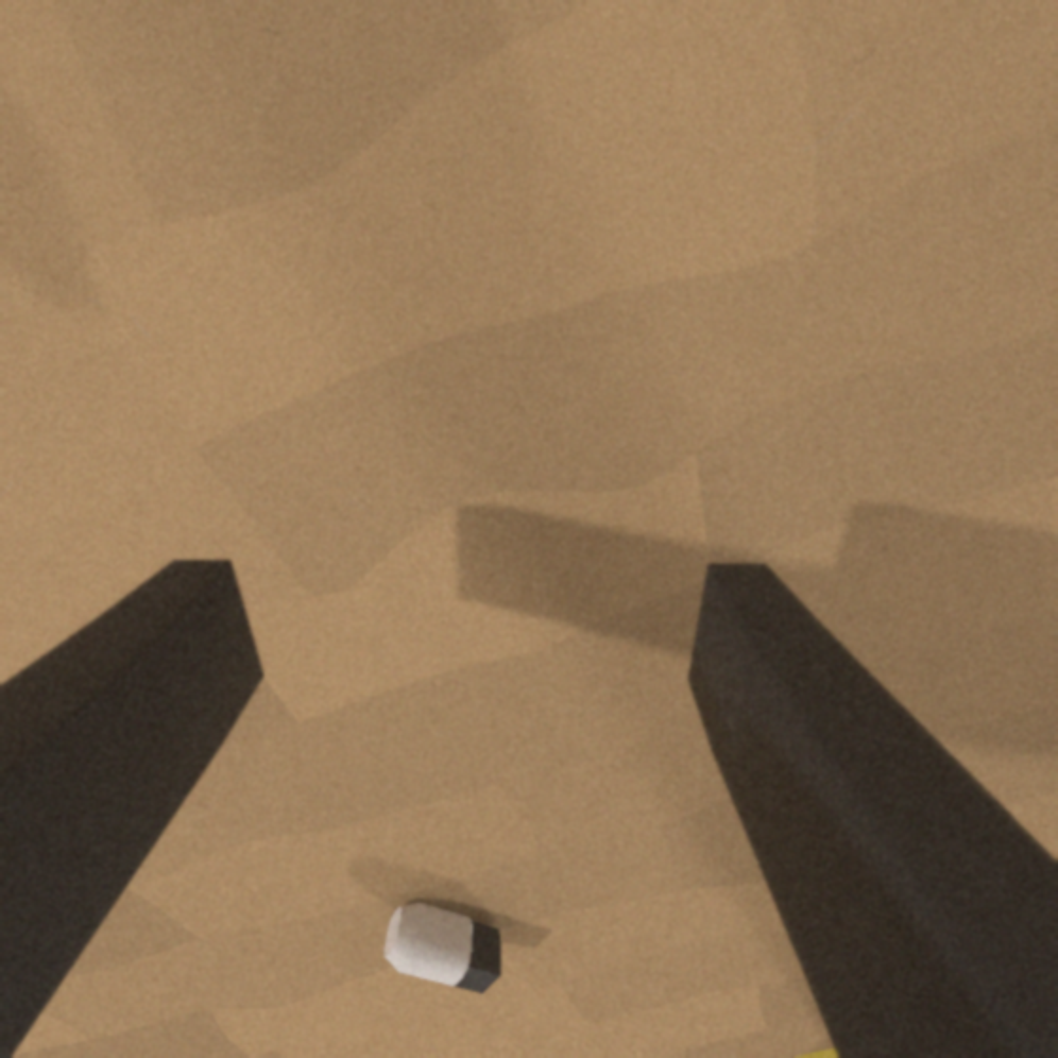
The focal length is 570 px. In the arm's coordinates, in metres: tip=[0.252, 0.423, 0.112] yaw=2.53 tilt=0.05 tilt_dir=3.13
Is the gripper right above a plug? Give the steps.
Plug: pixel (444, 947)
Where the gripper would land: (482, 520)
Offset right in the image: about -0.015 m
Offset up in the image: about -0.142 m
Image right, in the arm's axes = (cos(yaw), sin(yaw)) = (cos(2.53), sin(2.53)) = (-0.819, 0.574)
Image up, in the arm's axes = (-sin(yaw), cos(yaw)) = (-0.574, -0.819)
Move = offset right * image right + offset up * image up = -0.015 * (-0.819, 0.574) + (-0.142) * (-0.574, -0.819) = (0.094, 0.108) m
Target = tip + move = (0.252, 0.423) + (0.094, 0.108) = (0.346, 0.531) m
Length of the move = sqrt(0.094^2 + 0.108^2) = 0.143 m
Lined up (within 0.02 m)? 0.143 >= 0.02, so no
